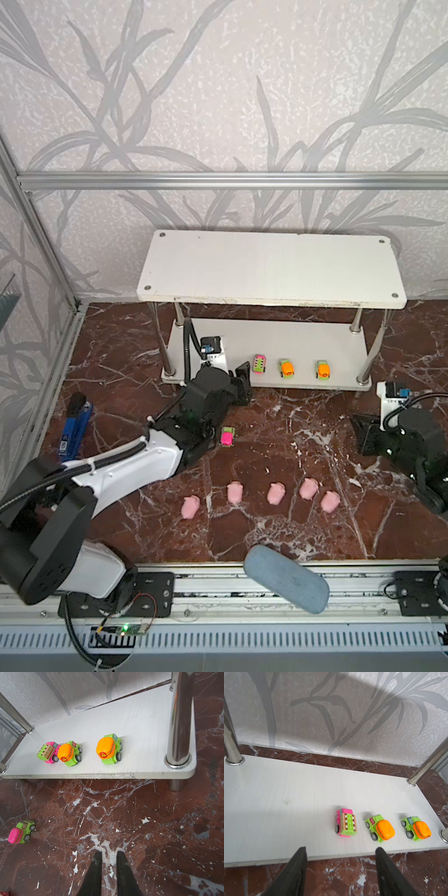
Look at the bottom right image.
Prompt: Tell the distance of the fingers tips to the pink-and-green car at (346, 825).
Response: 10.7 centimetres

